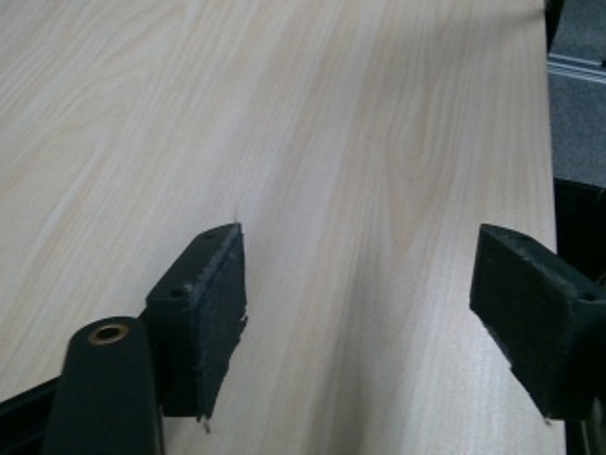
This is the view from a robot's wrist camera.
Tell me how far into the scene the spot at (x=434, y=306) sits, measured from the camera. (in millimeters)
169 millimeters
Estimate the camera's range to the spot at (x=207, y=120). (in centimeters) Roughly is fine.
22 centimeters
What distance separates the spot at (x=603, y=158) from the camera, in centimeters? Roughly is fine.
103 centimeters
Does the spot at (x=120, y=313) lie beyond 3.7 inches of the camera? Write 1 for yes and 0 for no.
1
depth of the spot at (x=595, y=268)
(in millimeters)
330 millimeters
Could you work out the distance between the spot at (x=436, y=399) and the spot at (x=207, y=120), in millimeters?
173 millimeters
